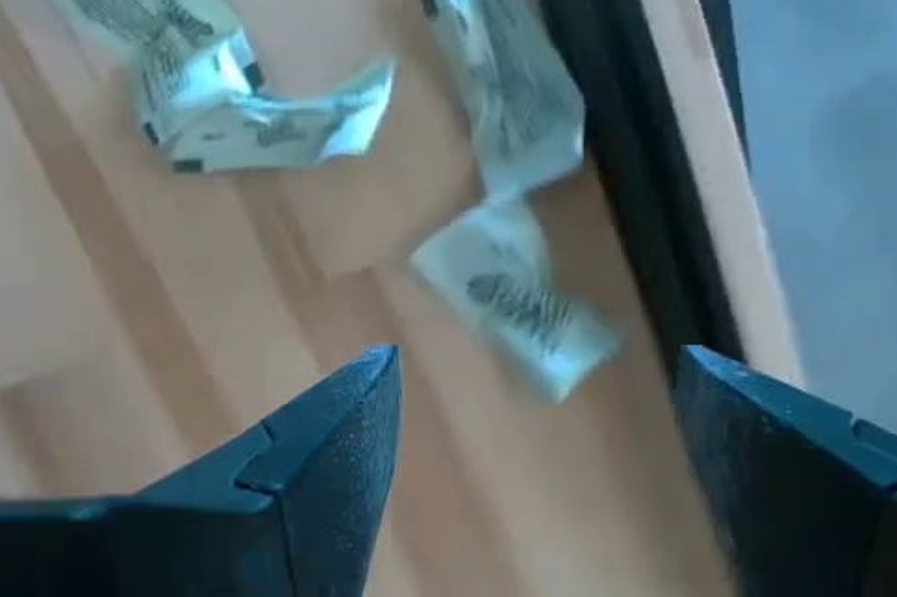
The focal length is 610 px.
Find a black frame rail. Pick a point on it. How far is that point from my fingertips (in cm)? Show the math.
Where the fingertips would meet: pixel (550, 368), depth ≈ 10.9 cm
Black frame rail: pixel (631, 171), depth ≈ 16.8 cm
Ahead = object depth − fingertip depth = 16.8 − 10.9 = 5.9 cm
Right of the fingertips ≈ 2.8 cm
Down from the fingertips ≈ -4.4 cm
Total distance = √(ahead² + right² + down²) = √(5.9² + 2.8² + (-4.4)²) = 7.9 cm
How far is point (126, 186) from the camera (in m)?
0.159
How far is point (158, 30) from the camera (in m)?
0.152
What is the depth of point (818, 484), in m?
0.068
